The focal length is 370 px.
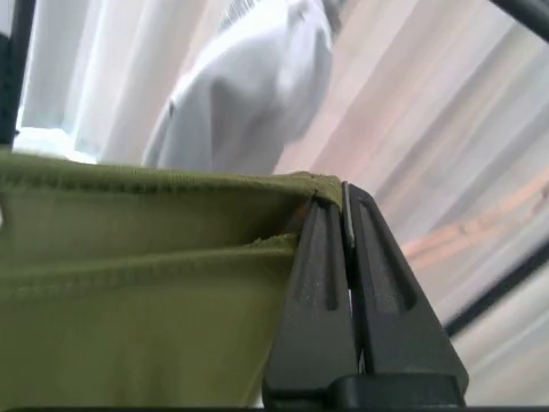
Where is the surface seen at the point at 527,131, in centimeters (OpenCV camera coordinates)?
(61.7, -18.3, 84.4)

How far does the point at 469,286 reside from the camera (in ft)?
3.46

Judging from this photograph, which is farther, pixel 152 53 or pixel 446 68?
pixel 152 53

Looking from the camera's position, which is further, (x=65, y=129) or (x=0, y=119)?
(x=65, y=129)

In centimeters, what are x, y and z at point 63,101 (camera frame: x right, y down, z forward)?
(-74.0, -36.9, 137.0)

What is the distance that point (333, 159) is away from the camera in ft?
3.47

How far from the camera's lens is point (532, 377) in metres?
1.07

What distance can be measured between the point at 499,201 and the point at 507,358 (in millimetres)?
525

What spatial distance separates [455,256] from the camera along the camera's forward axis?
1013 mm

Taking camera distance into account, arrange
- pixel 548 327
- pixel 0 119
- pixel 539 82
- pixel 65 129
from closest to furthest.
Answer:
pixel 0 119 < pixel 539 82 < pixel 548 327 < pixel 65 129

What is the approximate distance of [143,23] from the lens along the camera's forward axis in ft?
3.67

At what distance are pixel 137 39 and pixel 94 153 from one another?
460 mm

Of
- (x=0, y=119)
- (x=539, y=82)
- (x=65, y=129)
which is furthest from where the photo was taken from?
(x=65, y=129)

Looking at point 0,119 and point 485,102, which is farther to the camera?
point 485,102

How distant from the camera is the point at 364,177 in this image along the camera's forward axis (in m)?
1.04

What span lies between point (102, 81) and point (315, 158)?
752 mm

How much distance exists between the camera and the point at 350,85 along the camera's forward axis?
0.96m

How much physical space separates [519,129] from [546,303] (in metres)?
0.51

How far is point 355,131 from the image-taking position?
1.00 meters

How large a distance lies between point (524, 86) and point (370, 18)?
39.9 centimetres

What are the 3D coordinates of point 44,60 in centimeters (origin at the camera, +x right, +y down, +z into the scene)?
(-76.5, -48.7, 130.0)

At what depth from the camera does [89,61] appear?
124.9 centimetres

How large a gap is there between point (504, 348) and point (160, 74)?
1.36 m
